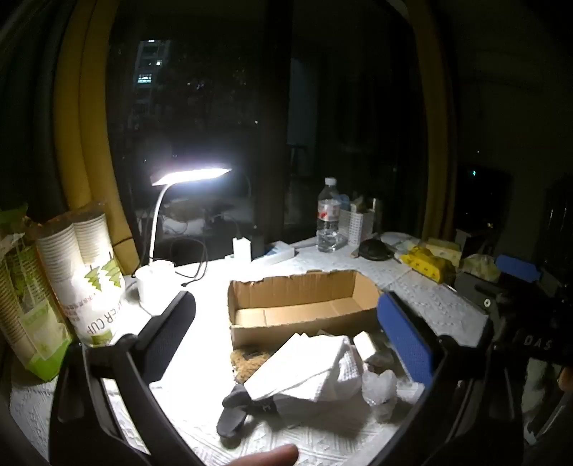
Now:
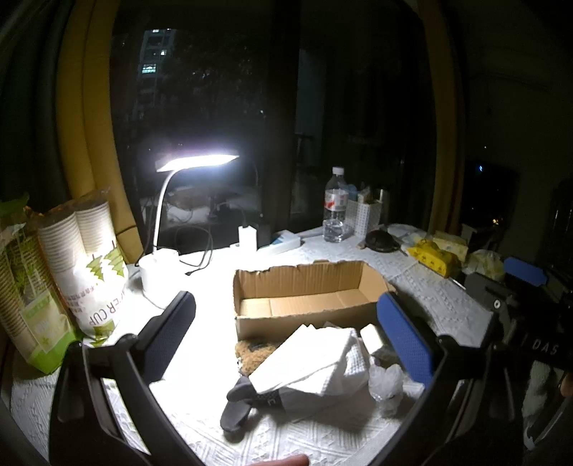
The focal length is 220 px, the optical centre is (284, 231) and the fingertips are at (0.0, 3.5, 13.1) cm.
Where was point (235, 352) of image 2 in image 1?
[231, 360]
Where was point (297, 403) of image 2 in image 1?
[291, 409]
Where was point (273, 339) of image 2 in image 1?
[267, 347]
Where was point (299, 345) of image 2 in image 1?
[293, 353]
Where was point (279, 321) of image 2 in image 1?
[273, 330]
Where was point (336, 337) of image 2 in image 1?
[329, 345]
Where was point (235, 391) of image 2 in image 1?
[231, 397]
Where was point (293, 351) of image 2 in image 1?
[287, 358]
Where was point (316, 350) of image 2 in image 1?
[309, 357]
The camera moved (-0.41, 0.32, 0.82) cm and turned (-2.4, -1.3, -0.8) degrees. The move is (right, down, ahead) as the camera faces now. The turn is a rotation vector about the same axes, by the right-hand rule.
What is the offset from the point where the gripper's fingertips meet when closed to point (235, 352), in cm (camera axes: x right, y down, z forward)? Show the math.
In image 1: (231, 360)
Lens distortion: too large to triangulate
Depth by eye ≈ 27.1 cm
Right of the camera ≈ -6.9 cm
Down from the camera ≈ 17.1 cm
Offset = (right, down, depth) − fingertips = (-6.9, 17.1, 27.1) − (0.0, 3.5, 13.1) = (-6.9, 13.6, 14.0) cm
Between the fingers? no
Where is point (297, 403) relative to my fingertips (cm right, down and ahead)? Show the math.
In image 1: (291, 409)
Lens distortion: too large to triangulate
Depth by eye ≈ 20.2 cm
Right of the camera ≈ 1.5 cm
Down from the camera ≈ 20.5 cm
Offset = (right, down, depth) − fingertips = (1.5, 20.5, 20.2) − (0.0, 3.5, 13.1) = (1.5, 17.0, 7.1) cm
Between the fingers? no
